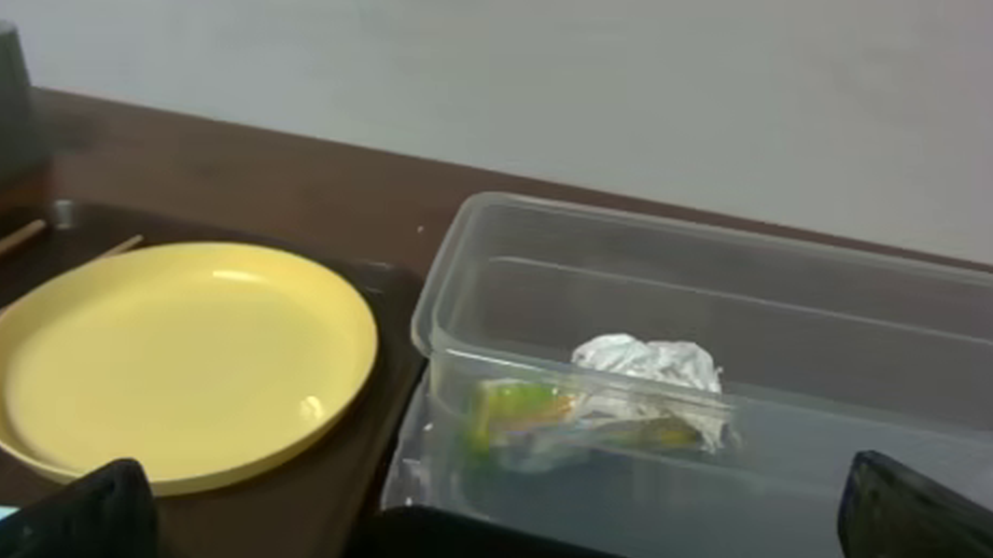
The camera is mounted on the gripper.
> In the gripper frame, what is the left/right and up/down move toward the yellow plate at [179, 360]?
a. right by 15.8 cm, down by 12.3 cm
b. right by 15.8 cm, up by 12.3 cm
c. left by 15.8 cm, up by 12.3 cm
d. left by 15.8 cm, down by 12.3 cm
d
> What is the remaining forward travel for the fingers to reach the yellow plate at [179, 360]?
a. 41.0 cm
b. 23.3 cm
b
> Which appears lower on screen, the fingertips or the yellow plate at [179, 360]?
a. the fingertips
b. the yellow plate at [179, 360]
a
